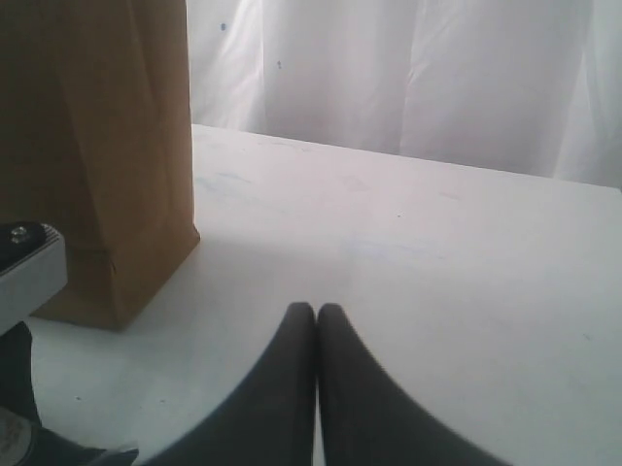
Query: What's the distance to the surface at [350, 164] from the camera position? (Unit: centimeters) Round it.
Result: around 70 cm
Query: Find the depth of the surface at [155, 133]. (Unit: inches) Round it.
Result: around 14 in
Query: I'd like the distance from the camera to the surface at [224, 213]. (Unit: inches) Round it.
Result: around 21 in
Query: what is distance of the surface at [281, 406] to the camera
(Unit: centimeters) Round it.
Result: around 7 cm
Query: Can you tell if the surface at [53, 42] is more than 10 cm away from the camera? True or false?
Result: true
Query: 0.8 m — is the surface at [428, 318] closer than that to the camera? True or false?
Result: true
